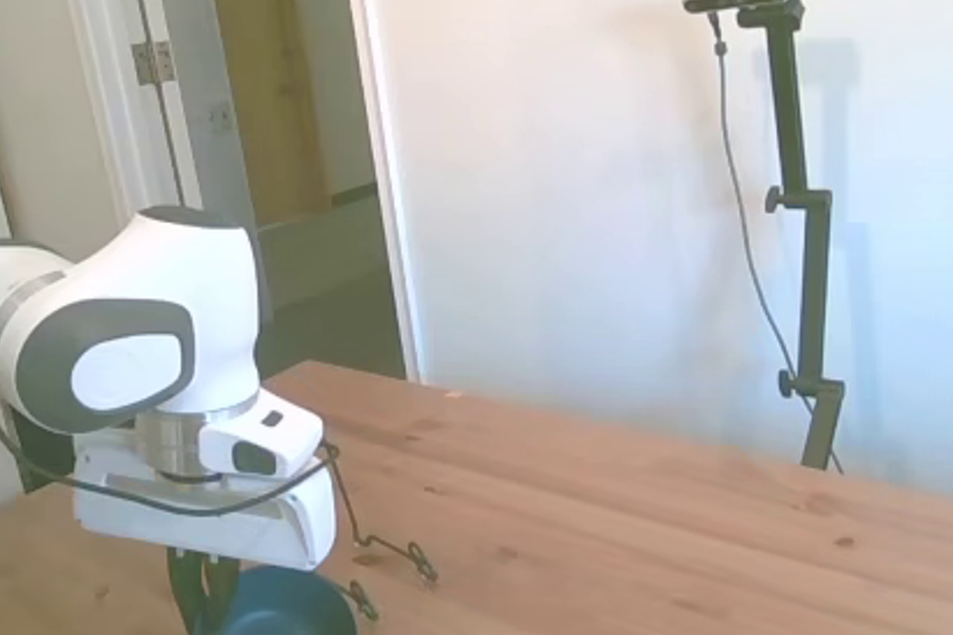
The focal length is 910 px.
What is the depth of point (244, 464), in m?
0.62
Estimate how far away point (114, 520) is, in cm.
68.1
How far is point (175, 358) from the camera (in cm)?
57.1
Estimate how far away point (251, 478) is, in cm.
63.1
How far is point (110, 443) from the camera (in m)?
0.67
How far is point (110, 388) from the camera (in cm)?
54.5
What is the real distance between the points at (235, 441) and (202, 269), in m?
0.12
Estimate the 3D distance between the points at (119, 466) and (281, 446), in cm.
13.6
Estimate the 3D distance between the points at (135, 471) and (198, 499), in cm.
5.1
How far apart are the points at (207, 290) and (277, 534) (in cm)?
18.7
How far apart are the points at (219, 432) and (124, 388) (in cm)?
8.8
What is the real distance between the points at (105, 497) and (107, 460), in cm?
3.2
